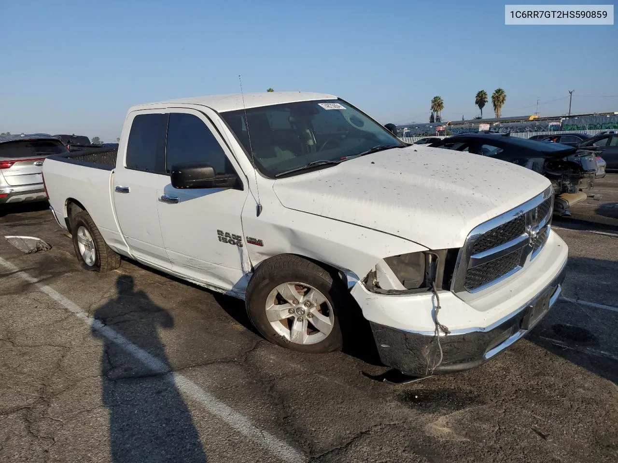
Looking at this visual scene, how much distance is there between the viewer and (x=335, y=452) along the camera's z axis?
2.59 meters

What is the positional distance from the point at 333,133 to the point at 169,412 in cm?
256

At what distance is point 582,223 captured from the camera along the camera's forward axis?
26.2ft

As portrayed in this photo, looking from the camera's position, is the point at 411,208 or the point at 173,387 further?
the point at 173,387

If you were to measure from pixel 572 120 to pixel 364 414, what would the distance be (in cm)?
4916

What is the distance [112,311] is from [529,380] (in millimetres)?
3752

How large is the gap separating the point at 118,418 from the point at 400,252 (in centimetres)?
203

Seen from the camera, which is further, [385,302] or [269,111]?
[269,111]

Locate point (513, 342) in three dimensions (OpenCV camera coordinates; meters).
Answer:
(1.25, 0.68, 2.92)

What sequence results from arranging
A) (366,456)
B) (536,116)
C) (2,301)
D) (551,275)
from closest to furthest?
(366,456) → (551,275) → (2,301) → (536,116)

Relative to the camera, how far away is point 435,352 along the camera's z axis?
2668mm

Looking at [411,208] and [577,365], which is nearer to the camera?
[411,208]

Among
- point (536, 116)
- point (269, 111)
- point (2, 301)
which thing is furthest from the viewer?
point (536, 116)

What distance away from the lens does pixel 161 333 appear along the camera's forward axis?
13.7 ft

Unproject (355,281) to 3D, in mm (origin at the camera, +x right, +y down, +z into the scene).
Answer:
(279, 302, 2887)

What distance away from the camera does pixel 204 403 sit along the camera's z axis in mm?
3084

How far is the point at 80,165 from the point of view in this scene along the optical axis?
5.61m

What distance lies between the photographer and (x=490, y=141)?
27.6 feet

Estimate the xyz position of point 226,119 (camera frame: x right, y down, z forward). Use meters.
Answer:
(-0.67, -0.90, 3.85)

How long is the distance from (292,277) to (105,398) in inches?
58.7

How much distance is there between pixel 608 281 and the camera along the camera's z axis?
4.98 m

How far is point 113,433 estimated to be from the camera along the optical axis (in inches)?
112

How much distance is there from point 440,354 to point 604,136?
1634 cm
